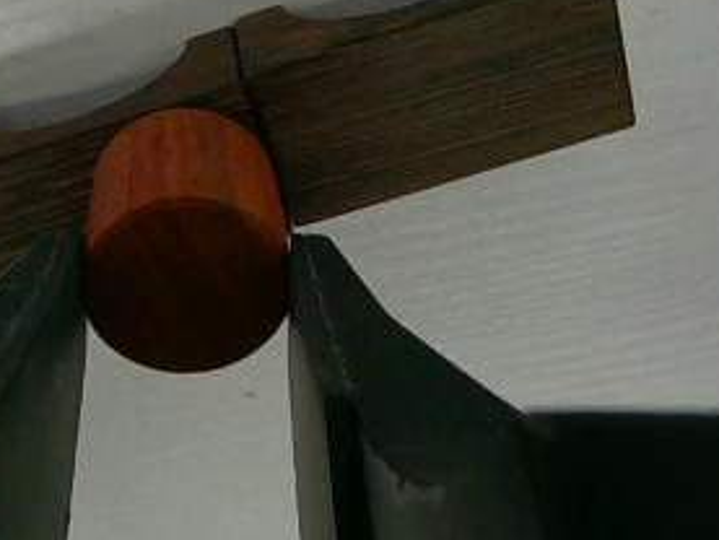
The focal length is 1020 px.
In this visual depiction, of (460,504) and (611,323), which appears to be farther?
(611,323)

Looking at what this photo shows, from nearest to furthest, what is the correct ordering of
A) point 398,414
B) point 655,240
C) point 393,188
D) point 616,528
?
point 616,528, point 398,414, point 393,188, point 655,240

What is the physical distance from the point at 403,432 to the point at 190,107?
0.313 ft

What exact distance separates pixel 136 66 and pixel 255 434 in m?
0.094

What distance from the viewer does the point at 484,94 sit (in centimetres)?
16.8

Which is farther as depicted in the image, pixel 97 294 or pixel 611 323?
pixel 611 323

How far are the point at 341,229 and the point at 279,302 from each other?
0.070 metres

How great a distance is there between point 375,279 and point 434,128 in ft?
0.193

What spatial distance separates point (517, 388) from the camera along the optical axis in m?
0.244

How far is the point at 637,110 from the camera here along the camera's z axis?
0.213 metres

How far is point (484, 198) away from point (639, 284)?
44mm

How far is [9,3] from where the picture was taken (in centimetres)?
17.6

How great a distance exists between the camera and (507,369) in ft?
0.790

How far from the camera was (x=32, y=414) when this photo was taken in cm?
10.8

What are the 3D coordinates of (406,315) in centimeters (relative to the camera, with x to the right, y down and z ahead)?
(1.0, 0.9, 22.8)

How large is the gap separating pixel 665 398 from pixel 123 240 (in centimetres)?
15.9

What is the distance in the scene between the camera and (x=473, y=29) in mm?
162

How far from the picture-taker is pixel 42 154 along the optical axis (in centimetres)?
16.0

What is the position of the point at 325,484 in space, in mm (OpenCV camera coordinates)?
(-3, 19, 95)

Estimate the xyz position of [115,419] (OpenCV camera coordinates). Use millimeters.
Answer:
(-55, 33, 229)

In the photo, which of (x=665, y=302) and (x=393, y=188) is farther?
(x=665, y=302)

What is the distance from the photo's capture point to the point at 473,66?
0.165 meters

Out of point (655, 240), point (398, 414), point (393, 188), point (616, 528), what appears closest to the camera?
point (616, 528)
